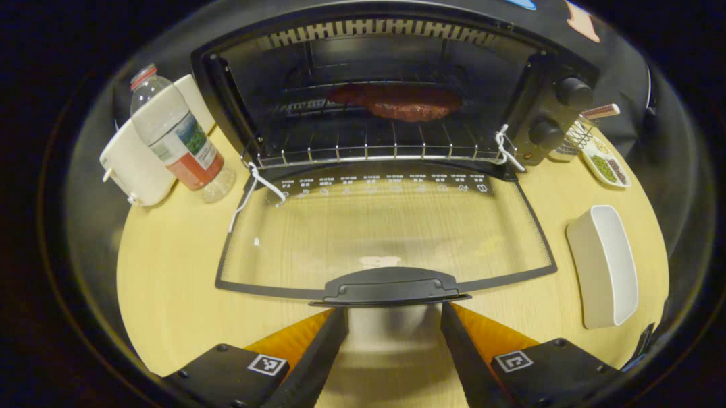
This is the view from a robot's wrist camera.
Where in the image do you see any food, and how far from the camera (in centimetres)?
(397,102), 18.0 cm

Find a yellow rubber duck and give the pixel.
The camera can't see the yellow rubber duck from here.

